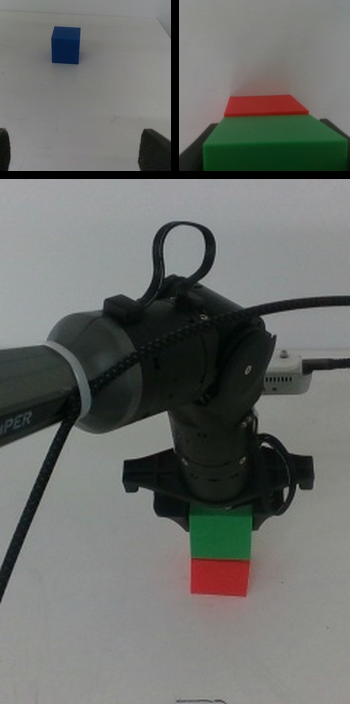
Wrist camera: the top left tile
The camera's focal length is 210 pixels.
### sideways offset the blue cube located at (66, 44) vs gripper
0.004 m to the left.

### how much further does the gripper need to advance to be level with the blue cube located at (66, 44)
0.285 m.

